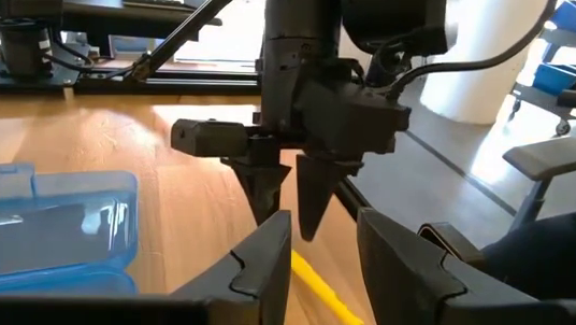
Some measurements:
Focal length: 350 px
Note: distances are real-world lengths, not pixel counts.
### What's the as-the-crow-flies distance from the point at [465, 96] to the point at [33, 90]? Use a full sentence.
Measured in 3D, the distance from the point at [465, 96] to the point at [33, 90] is 2854 mm.

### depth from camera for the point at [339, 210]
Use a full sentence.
The camera is separated from the point at [339, 210] by 369 mm.

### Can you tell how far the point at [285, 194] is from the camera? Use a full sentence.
The point at [285, 194] lies at roughly 377 mm from the camera.

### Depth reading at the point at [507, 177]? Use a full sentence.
The depth at the point at [507, 177] is 2096 mm.

